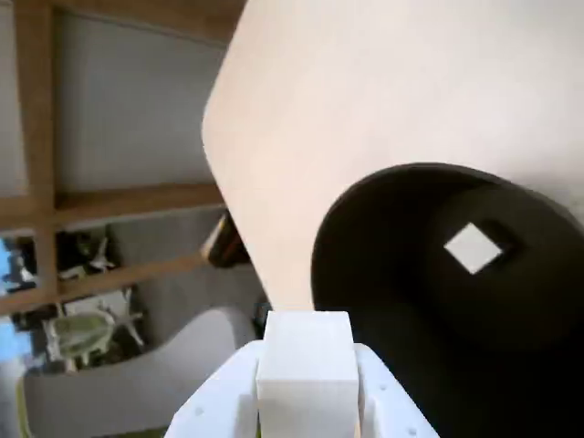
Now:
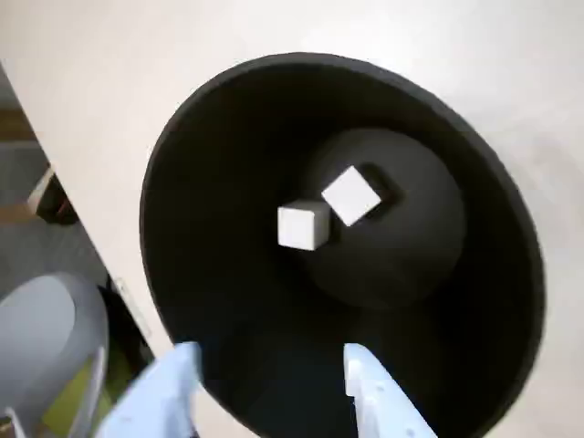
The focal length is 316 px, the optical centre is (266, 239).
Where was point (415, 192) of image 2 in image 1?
[543, 244]
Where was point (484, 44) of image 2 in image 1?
out of view
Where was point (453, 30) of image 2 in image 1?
out of view
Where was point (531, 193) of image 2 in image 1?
out of view
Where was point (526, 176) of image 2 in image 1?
out of view
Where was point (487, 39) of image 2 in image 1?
out of view
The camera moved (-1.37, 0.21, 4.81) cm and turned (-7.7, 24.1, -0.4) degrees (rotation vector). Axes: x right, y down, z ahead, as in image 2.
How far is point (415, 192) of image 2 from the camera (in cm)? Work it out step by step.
Same point in image 1: (543, 244)
Lens distortion: small
Corrected for the turn = (543, 244) rotated by (7.7, -24.1, 0.4) degrees = (364, 205)
Shift in x = 364 - 415 = -51 px
Pixels from centre = 364 - 266 = 98 px
Depth = (focal length × move right - pixels from centre × move ahead) / shift = (316 × (-1.37) - 98 × 4.81) / (-51) = (-432.92 - 471.38) / (-51) = -904.3 / (-51) = 17.7 cm
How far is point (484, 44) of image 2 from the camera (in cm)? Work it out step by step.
Same point in image 1: out of view, so can't triangulate
Estimated depth ≈ 15.2 cm
